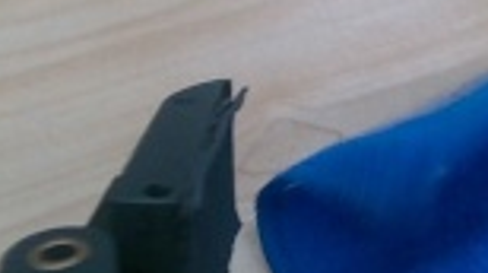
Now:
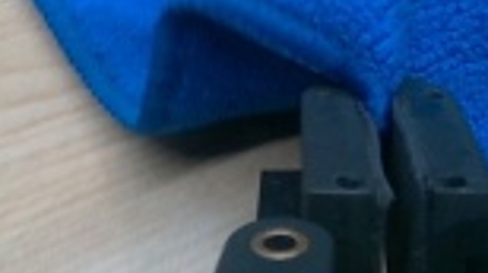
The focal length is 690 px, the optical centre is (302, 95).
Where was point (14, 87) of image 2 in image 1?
out of view
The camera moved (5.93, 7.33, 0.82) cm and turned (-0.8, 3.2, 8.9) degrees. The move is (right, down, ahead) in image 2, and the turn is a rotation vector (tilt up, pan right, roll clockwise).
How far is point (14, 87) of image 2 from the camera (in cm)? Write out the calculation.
Match in image 1: out of view, so can't triangulate
Estimated depth: about 14.7 cm
